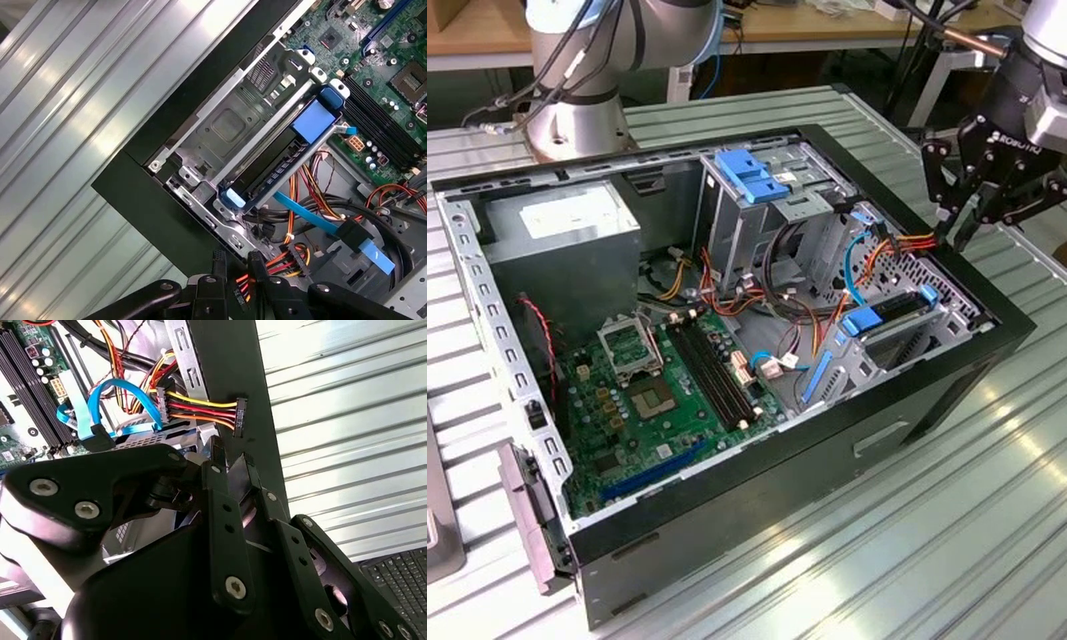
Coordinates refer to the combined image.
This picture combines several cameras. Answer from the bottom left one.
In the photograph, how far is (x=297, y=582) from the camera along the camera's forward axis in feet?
0.249

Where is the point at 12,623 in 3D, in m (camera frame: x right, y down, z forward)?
(-0.394, 0.284, 0.514)

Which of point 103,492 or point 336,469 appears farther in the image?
point 336,469

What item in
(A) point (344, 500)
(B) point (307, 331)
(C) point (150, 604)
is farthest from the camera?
(A) point (344, 500)

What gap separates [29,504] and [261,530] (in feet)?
0.263

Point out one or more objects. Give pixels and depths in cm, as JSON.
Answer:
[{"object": "black power connector", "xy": [239, 416], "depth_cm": 15.5}]

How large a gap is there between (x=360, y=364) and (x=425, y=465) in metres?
0.197

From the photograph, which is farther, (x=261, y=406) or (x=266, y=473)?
(x=266, y=473)

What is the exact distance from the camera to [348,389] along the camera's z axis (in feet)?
1.099

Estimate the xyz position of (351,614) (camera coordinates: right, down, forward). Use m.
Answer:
(0.047, 0.046, 0.088)

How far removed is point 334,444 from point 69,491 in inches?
14.67

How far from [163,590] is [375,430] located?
1.294ft

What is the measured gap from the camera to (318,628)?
65mm

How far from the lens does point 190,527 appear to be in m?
0.089

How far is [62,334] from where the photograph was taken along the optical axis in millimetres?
285

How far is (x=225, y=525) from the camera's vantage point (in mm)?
85

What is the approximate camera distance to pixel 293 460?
15.22 inches

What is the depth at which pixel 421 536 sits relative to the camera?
18.09 inches
